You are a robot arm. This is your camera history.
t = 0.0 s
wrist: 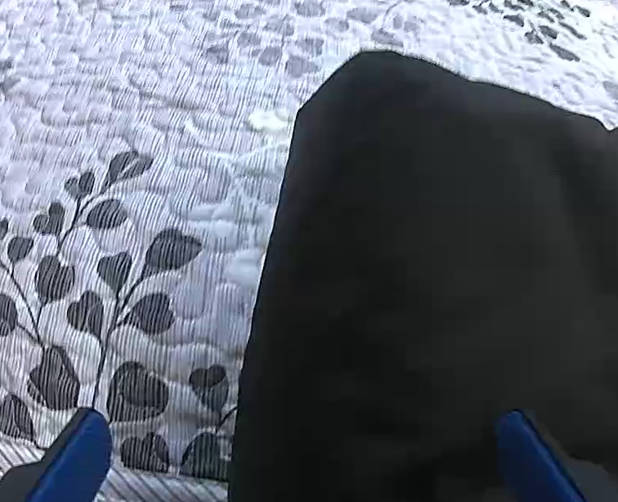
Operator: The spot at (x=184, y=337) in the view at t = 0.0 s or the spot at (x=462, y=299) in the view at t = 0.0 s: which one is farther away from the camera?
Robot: the spot at (x=184, y=337) in the view at t = 0.0 s
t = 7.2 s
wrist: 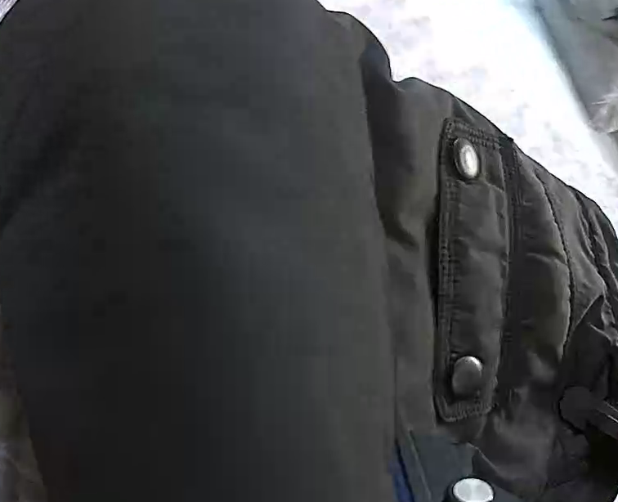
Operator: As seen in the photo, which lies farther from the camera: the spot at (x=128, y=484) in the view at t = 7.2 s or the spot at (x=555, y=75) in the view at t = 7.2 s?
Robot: the spot at (x=555, y=75) in the view at t = 7.2 s
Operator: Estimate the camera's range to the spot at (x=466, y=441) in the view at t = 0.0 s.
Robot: 11.3 cm
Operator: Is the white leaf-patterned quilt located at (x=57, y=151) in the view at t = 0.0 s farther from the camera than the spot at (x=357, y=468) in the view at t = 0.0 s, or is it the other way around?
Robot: the white leaf-patterned quilt located at (x=57, y=151) in the view at t = 0.0 s
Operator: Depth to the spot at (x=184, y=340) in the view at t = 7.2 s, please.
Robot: 7.8 cm
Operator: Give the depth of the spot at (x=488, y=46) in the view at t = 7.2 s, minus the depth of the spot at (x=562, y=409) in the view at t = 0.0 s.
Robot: 47.4 cm
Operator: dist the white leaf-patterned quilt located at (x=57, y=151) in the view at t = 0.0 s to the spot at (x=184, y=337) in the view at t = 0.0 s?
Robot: 14.4 cm
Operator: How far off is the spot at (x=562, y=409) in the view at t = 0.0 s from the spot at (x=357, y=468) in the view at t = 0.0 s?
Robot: 5.8 cm
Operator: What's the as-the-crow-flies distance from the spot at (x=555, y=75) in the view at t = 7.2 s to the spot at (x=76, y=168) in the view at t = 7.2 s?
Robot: 91.0 cm
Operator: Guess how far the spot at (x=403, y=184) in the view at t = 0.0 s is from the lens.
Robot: 14.7 cm
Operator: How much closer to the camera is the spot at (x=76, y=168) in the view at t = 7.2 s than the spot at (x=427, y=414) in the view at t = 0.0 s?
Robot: 2.7 cm
